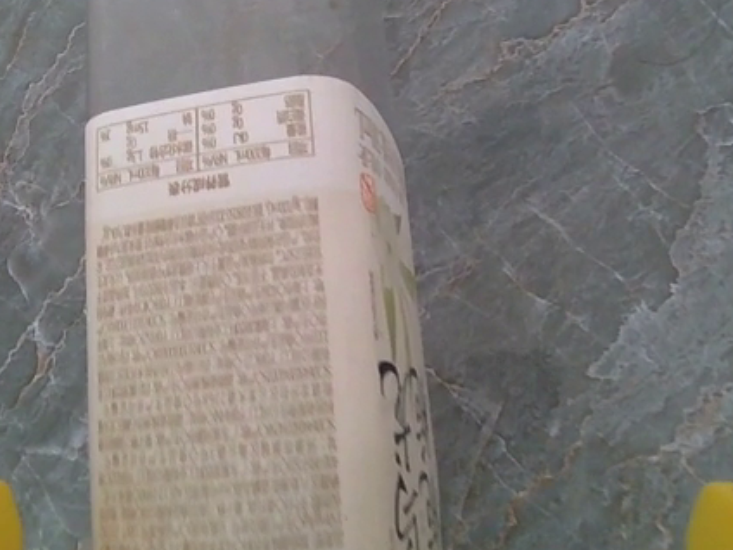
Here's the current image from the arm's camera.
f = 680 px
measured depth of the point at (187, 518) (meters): 0.09
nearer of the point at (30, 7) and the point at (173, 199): point at (173, 199)
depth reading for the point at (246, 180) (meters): 0.10
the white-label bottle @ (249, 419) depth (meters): 0.09
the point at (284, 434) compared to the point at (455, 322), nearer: point at (284, 434)
